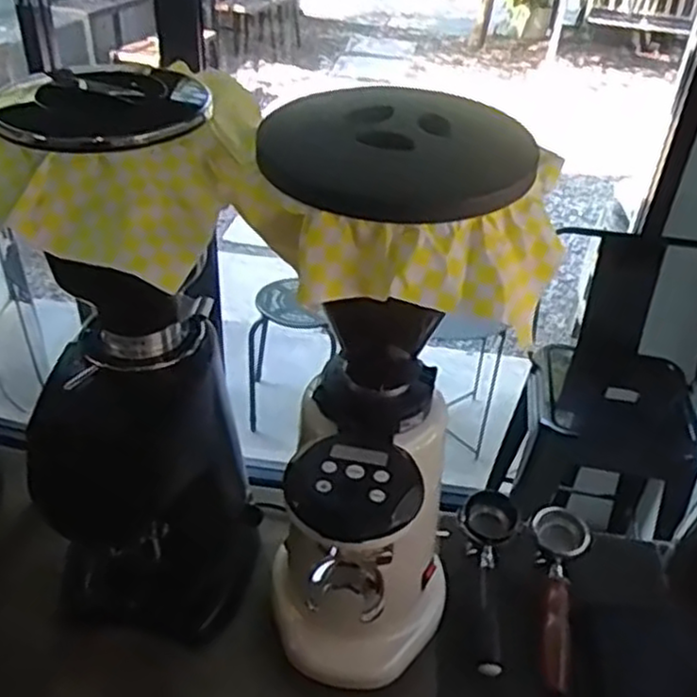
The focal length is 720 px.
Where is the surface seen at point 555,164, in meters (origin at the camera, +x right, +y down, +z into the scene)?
(0.162, -0.144, 0.562)

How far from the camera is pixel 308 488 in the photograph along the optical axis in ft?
1.935

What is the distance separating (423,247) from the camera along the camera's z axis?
0.461m

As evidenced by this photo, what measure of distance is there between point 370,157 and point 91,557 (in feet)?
1.777

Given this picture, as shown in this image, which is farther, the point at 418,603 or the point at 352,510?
the point at 418,603

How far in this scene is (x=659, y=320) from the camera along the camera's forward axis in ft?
4.974

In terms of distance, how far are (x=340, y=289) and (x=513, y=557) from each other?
1.864ft

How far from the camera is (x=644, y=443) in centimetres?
156.6

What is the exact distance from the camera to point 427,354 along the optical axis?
2.848m

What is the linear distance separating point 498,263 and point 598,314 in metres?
1.190

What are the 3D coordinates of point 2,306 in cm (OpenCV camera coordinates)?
(-110.8, -13.6, 230.6)

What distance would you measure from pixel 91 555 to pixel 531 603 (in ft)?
1.701

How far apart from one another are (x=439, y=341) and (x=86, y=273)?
89.55 inches

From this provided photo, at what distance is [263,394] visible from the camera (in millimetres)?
2540

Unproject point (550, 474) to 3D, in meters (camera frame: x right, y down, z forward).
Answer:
(0.390, 0.244, 1.390)

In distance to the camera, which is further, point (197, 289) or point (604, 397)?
point (604, 397)

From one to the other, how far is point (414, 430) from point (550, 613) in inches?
14.00

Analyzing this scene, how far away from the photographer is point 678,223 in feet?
5.043

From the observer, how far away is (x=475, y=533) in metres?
0.935

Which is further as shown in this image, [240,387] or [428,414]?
[240,387]

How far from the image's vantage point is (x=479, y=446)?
7.891ft

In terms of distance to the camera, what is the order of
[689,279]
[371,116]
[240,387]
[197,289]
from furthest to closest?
[240,387], [689,279], [197,289], [371,116]

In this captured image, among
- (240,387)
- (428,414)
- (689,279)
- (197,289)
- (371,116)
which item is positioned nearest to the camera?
(371,116)
